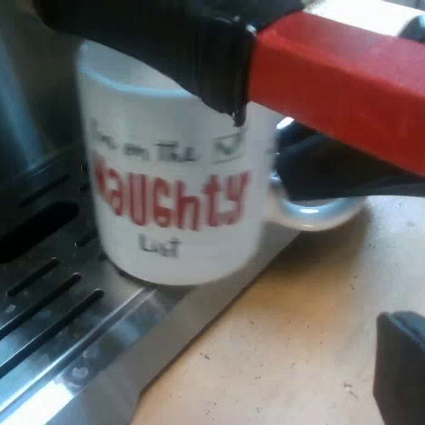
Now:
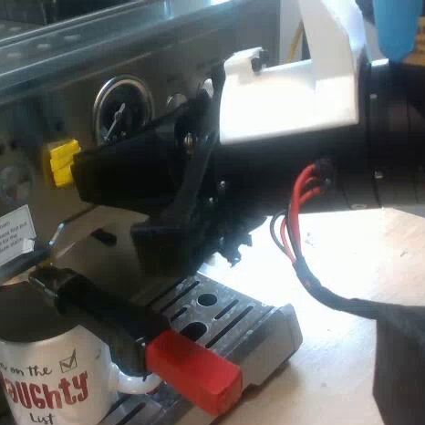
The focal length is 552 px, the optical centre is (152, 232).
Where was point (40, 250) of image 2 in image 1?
out of view
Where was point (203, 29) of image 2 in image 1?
out of view
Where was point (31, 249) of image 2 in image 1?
out of view
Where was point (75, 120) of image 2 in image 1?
out of view
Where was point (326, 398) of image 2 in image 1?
[418, 240]
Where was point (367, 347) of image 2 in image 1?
out of view
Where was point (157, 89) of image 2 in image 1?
out of view
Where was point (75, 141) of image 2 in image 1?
out of view
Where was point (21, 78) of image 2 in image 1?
out of view
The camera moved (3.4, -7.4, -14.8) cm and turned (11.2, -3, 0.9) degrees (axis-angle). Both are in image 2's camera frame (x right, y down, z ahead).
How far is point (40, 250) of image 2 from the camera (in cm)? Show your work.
In image 1: out of view, so can't triangulate
Estimated depth ≈ 28.7 cm
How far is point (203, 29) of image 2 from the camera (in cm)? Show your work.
In image 1: out of view, so can't triangulate
Estimated depth ≈ 32.2 cm
